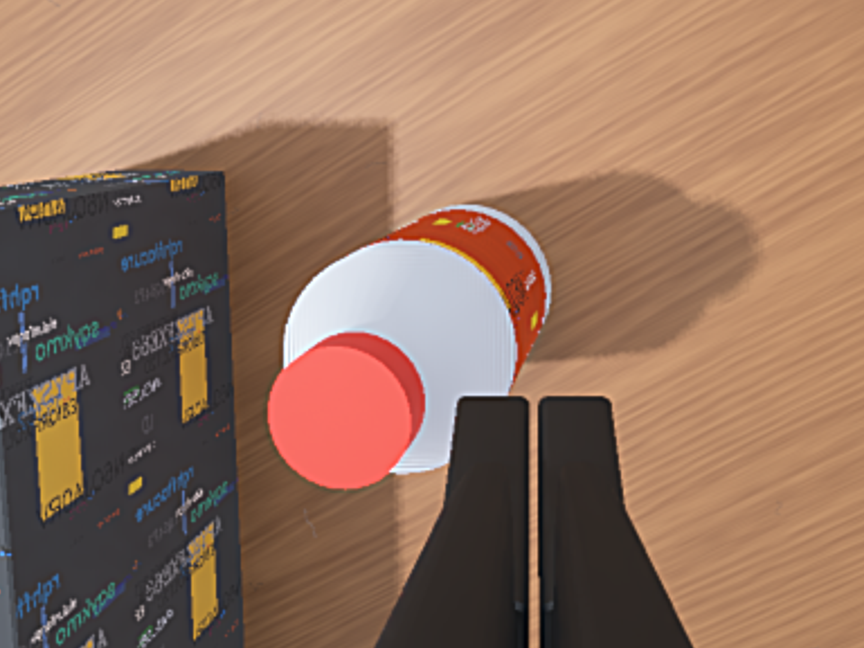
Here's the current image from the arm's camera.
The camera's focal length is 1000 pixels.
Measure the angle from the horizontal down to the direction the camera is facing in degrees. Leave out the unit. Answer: 72
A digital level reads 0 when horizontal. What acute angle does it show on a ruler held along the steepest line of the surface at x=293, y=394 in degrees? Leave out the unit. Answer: 0
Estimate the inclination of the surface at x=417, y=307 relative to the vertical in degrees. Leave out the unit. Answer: 29
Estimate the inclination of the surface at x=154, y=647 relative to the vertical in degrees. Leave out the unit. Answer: 0
